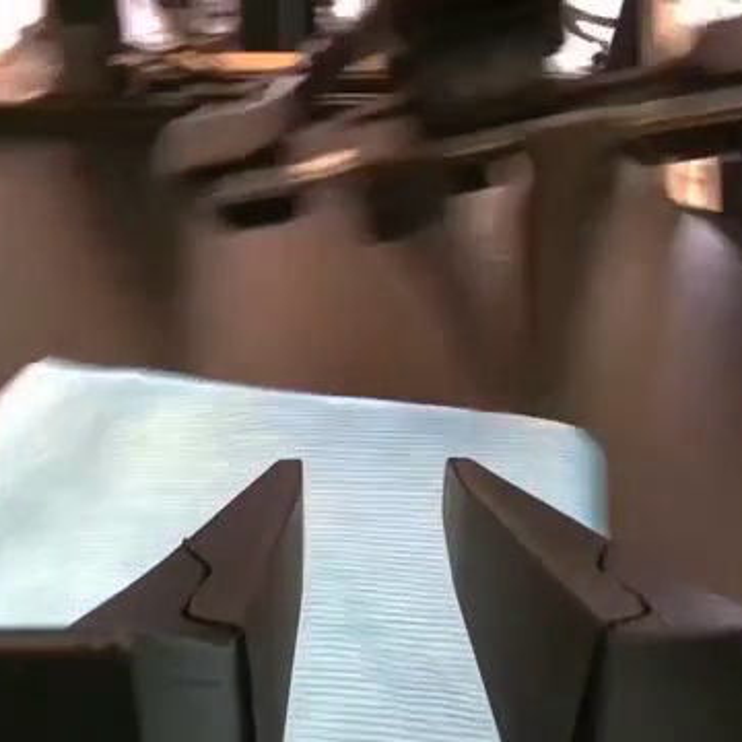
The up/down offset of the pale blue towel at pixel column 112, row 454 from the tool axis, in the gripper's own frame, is 5.0 centimetres down.
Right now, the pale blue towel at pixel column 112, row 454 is 15.0 centimetres from the gripper tips.
